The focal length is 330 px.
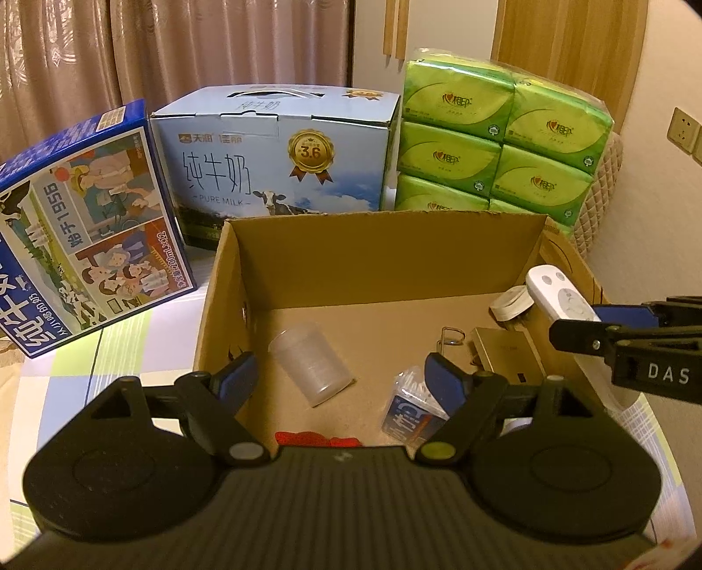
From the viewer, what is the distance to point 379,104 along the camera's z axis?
0.952 feet

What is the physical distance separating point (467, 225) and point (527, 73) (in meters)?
0.23

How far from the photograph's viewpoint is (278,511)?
0.04m

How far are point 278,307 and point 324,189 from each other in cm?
13.9

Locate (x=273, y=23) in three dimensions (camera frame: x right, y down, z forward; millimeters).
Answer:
(-235, -868, 845)

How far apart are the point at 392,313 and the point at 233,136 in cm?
25.6

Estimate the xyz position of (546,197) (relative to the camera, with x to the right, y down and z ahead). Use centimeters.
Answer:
(26.1, -10.3, 35.2)

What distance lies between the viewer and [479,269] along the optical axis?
0.35m

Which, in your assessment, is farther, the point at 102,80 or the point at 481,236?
the point at 102,80

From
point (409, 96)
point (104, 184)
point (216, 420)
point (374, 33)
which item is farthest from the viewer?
point (374, 33)

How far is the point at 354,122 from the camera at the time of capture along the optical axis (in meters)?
0.26

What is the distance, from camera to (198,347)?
18.3 cm

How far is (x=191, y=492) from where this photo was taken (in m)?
0.04

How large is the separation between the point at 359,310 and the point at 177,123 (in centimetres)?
29.1

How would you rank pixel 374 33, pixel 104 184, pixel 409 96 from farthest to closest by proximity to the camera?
pixel 374 33 → pixel 409 96 → pixel 104 184

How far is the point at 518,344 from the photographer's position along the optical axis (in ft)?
1.03

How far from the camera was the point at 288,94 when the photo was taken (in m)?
0.31

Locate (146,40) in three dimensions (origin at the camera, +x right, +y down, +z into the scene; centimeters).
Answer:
(-67.6, -81.7, 74.6)

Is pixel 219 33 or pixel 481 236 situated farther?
pixel 219 33

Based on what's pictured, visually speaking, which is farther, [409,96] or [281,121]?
[409,96]

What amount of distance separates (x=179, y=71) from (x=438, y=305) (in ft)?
3.85

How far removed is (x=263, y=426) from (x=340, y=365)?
9.5 centimetres

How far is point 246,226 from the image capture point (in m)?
0.27
